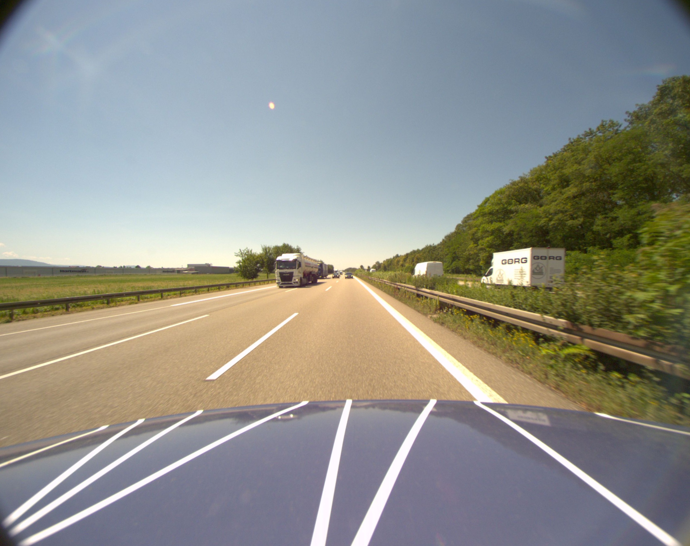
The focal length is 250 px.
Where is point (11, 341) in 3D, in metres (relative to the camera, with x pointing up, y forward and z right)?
(-1.92, 7.14, -9.39)

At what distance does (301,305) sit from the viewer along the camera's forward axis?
12657 millimetres

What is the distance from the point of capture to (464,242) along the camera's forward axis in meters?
64.3

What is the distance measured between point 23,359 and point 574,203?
1900 inches

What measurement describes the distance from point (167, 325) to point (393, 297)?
10680mm

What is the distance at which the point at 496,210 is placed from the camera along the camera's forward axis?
47.9m

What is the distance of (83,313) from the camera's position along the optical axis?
40.3 ft

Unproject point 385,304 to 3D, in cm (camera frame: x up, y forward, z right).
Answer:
(-154, 1215, 198)

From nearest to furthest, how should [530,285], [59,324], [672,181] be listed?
[59,324], [530,285], [672,181]

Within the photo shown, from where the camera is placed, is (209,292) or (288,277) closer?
(209,292)

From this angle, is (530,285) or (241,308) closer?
(241,308)

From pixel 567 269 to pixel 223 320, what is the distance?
17.1 metres

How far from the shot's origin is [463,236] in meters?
67.7

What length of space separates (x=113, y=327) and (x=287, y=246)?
6592 cm

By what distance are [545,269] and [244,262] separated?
44.4 metres

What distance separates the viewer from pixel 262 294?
19891mm

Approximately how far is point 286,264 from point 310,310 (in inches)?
748

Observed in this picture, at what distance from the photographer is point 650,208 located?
2520 cm

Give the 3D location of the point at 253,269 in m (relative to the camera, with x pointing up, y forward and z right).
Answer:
(0.63, 47.51, -17.32)

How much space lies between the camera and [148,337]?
6.97 m

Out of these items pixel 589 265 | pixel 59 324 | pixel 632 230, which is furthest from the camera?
pixel 632 230

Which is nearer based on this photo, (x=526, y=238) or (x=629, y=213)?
(x=629, y=213)

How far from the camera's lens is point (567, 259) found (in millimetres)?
13336
